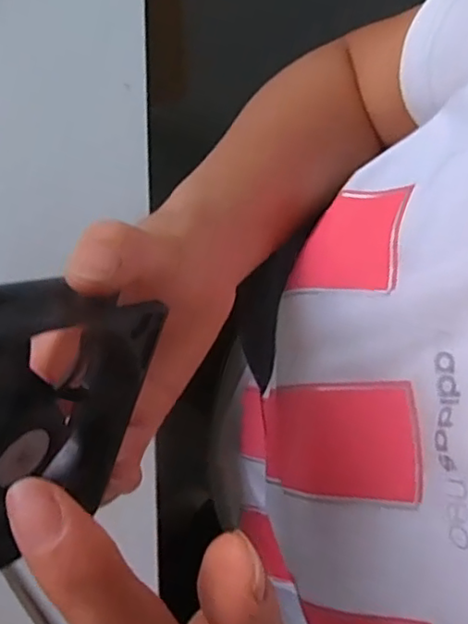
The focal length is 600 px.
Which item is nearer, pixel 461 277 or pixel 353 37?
pixel 461 277

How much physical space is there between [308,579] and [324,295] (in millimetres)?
135

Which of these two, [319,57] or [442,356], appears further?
[319,57]

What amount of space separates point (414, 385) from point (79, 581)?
0.188 metres

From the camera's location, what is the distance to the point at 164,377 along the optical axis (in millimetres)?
262

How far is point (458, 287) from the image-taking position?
256 mm

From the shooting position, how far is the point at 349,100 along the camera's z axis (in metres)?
0.371

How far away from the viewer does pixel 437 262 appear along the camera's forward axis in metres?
0.263

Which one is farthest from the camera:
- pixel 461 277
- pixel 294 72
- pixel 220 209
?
pixel 294 72

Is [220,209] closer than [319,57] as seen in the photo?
Yes

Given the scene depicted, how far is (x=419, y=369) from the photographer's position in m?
0.272

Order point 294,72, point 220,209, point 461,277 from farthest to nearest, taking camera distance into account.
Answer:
point 294,72 → point 220,209 → point 461,277

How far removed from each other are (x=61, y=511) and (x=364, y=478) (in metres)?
0.188

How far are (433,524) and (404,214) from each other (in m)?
0.130

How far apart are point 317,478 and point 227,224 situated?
0.130 m

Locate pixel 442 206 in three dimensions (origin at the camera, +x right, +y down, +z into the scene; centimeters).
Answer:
(8.6, -4.5, 27.0)

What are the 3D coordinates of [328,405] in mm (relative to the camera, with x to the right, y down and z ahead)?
(44, 45, 307)

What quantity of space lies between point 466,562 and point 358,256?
0.430ft

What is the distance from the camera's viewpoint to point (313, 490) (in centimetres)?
30.3

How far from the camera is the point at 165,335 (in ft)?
0.874

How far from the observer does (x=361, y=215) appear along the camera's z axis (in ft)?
0.975

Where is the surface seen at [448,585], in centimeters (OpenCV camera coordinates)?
(7.8, 10.2, 24.8)

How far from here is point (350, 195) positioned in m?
0.308
